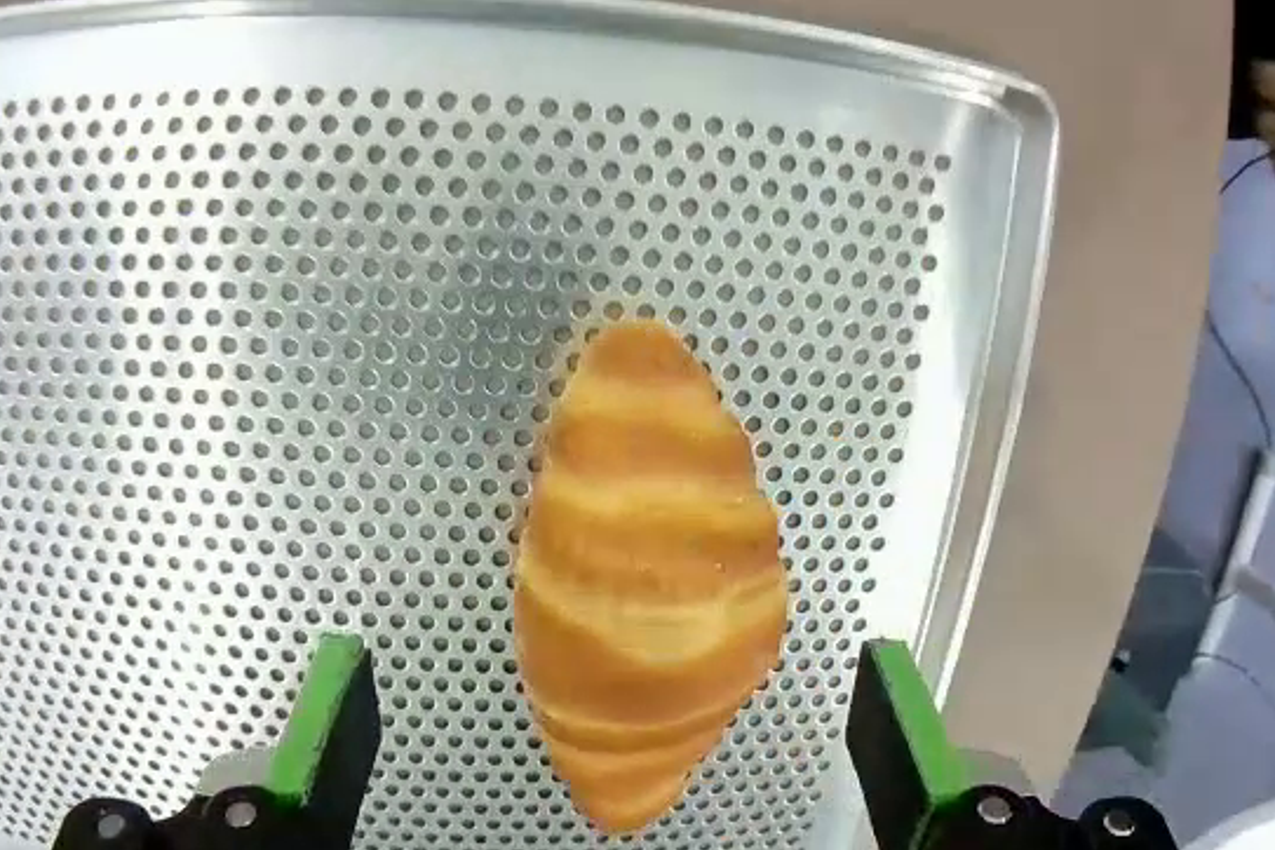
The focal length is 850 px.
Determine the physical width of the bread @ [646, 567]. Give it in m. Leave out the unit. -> 0.064
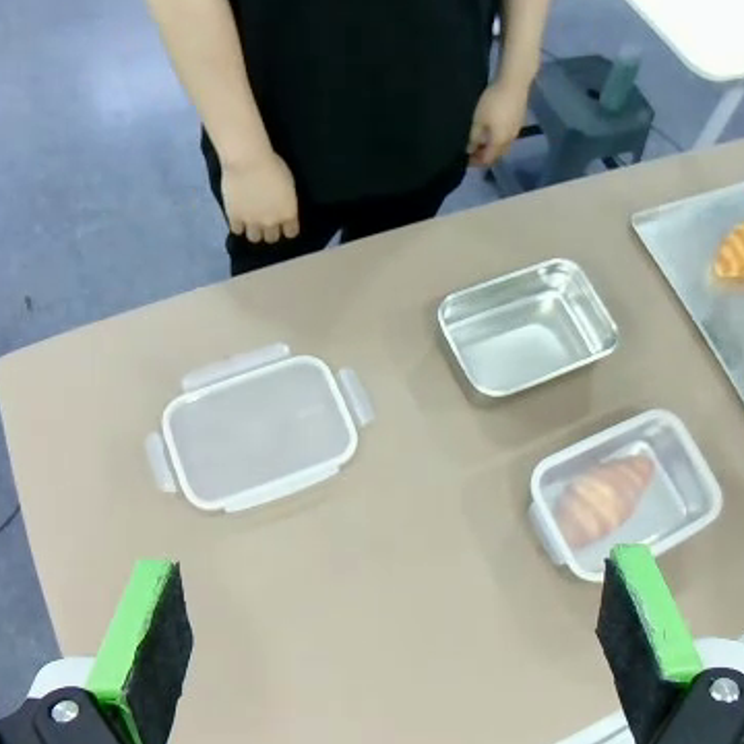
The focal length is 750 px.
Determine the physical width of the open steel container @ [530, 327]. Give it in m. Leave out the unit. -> 0.177
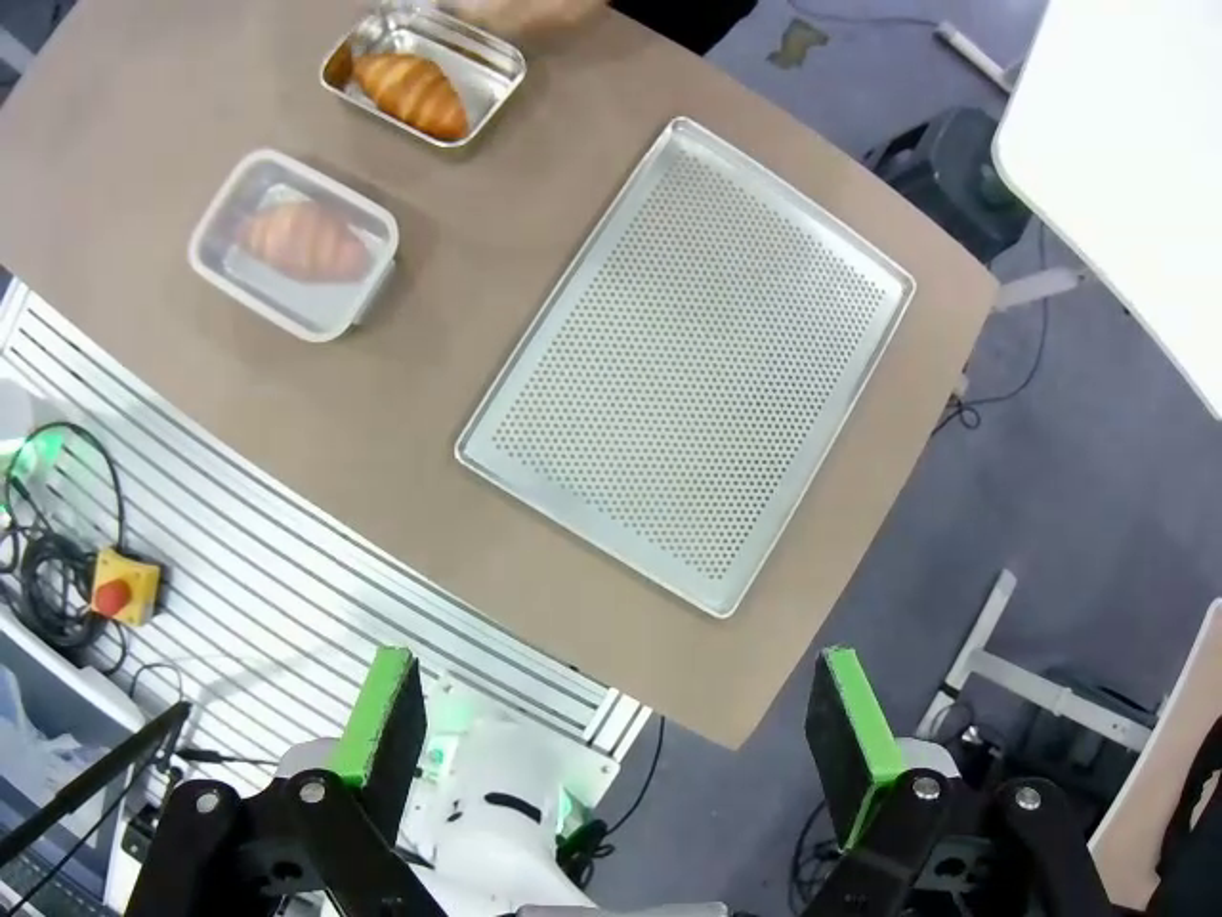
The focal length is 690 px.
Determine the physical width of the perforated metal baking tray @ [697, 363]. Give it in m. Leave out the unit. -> 0.309
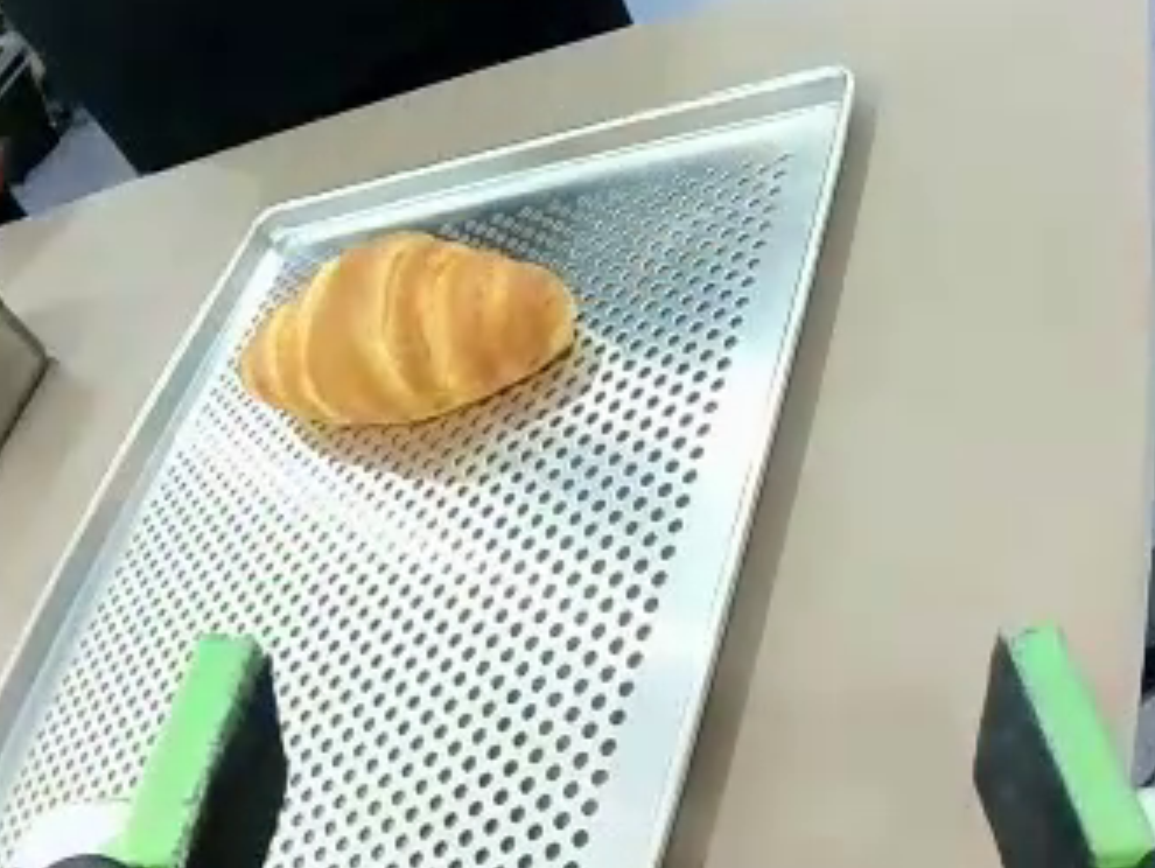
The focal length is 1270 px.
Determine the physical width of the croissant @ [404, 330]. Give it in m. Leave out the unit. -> 0.066
